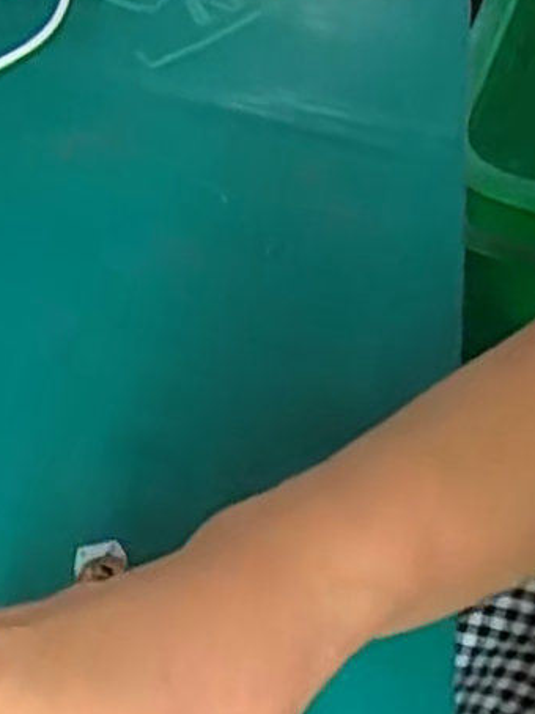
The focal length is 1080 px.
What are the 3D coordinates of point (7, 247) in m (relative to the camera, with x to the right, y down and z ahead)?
(-0.107, -0.045, 0.433)

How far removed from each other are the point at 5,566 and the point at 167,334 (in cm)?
11.1

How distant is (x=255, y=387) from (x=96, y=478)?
7.2 cm

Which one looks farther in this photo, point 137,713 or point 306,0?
point 306,0

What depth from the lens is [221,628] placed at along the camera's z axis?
9.09 inches

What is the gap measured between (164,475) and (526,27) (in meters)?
0.831

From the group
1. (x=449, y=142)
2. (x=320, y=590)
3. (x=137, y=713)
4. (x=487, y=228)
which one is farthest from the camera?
(x=487, y=228)

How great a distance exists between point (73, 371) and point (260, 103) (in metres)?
0.149

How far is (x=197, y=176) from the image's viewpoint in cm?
45.5

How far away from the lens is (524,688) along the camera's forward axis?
0.362 m

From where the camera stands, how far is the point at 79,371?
0.417 m

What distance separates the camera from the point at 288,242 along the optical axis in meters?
0.448

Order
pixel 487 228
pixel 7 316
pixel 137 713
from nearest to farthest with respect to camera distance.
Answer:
pixel 137 713
pixel 7 316
pixel 487 228

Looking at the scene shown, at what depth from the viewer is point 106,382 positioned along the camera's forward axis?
16.44 inches

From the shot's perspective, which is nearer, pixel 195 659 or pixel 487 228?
pixel 195 659

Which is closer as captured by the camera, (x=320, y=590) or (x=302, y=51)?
(x=320, y=590)

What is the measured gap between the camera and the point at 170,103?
47.0 centimetres

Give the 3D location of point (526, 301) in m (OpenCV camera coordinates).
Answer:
(0.130, -0.029, 0.562)

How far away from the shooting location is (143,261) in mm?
437

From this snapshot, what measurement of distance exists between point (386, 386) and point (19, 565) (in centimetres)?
15.4

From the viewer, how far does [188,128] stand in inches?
18.21

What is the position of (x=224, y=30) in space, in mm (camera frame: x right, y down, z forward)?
(-20, -152, 498)

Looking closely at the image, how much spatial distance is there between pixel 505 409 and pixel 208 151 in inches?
8.51
